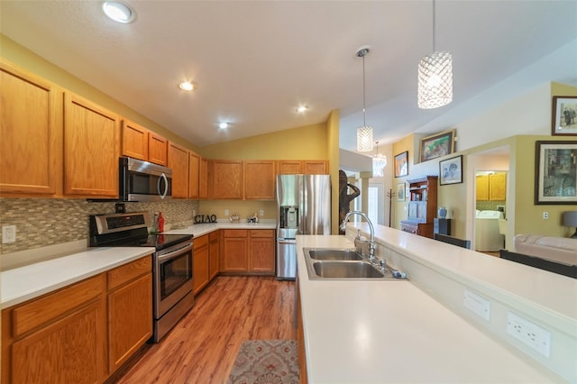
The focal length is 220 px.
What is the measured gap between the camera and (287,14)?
1.64m

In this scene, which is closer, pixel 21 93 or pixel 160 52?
pixel 21 93

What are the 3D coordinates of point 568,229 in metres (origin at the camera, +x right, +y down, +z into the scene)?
(4.93, 0.66, 3.94)

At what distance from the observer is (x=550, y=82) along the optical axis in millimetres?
3855

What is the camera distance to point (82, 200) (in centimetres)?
197

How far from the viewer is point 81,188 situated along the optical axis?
163cm

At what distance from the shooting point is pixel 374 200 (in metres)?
8.84

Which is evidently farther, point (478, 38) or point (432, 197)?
point (432, 197)

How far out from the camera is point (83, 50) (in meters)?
1.64

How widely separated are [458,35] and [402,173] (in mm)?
5907

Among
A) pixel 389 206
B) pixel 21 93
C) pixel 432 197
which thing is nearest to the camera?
pixel 21 93

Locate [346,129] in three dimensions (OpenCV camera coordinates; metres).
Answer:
(1.45, -1.57, 5.59)

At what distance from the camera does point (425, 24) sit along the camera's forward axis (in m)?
2.08

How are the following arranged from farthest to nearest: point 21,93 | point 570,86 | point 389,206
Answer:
1. point 389,206
2. point 570,86
3. point 21,93

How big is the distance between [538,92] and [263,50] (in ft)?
17.1

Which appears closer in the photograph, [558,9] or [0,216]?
[0,216]

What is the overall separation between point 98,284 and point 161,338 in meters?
1.02

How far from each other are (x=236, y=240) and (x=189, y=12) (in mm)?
3094

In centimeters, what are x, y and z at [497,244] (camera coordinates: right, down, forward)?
(531, 134, 568)

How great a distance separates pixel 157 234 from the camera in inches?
110

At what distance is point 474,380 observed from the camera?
1.93ft

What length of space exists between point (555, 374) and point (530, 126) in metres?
5.46

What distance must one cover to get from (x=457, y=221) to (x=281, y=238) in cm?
461
